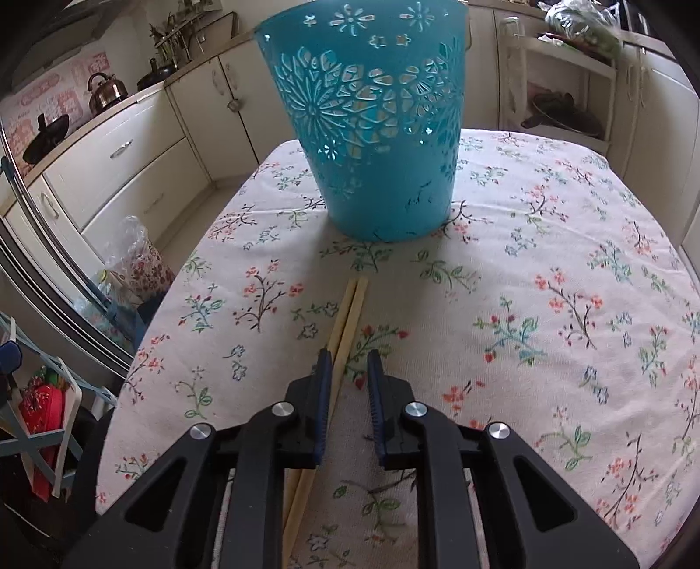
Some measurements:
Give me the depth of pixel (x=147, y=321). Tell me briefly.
The camera sees pixel (x=147, y=321) at a depth of 30.7in.

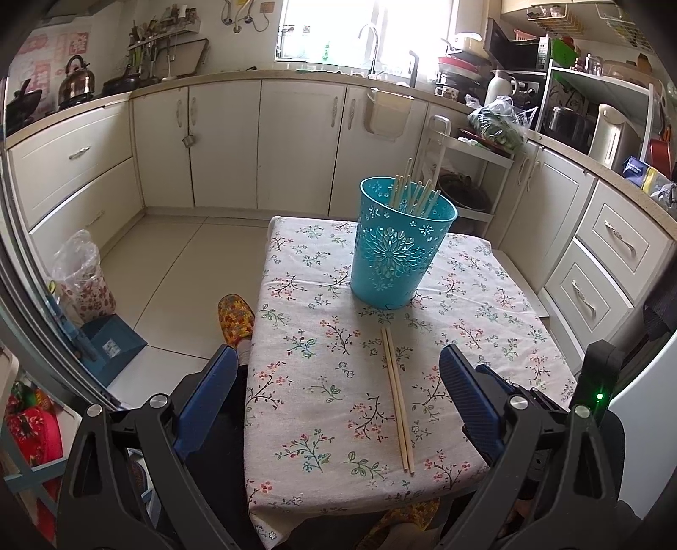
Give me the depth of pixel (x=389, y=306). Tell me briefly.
The camera sees pixel (x=389, y=306) at a depth of 14.8in.

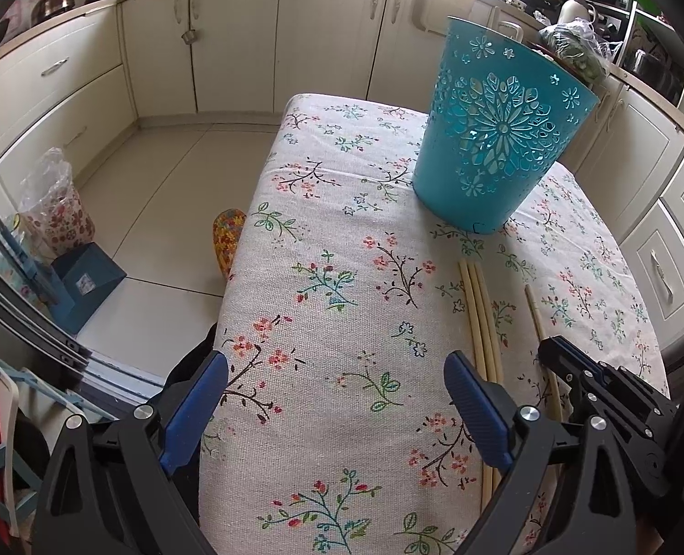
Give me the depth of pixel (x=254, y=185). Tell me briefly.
The camera sees pixel (x=254, y=185) at a depth of 33.5in.

